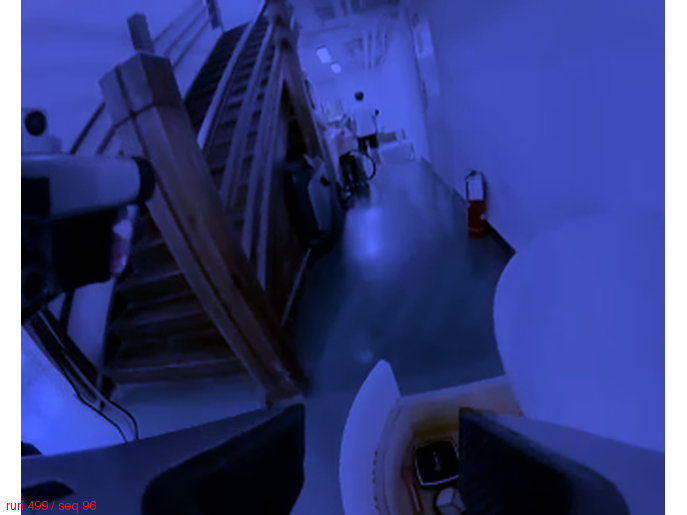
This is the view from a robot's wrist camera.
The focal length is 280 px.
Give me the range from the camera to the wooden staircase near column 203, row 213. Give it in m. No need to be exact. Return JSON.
{"result_m": 0.8}
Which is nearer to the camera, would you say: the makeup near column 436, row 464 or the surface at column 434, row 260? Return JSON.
{"result": "makeup near column 436, row 464"}
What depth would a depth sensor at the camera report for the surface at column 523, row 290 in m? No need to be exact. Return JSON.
{"result_m": 0.3}
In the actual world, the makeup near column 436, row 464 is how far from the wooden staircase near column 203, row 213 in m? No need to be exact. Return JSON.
{"result_m": 0.8}
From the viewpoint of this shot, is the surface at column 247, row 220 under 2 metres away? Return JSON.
{"result": true}
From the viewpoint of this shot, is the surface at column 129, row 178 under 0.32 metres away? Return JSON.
{"result": true}
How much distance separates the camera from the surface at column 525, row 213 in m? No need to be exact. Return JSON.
{"result_m": 1.2}
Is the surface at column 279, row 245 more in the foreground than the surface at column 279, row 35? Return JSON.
{"result": true}
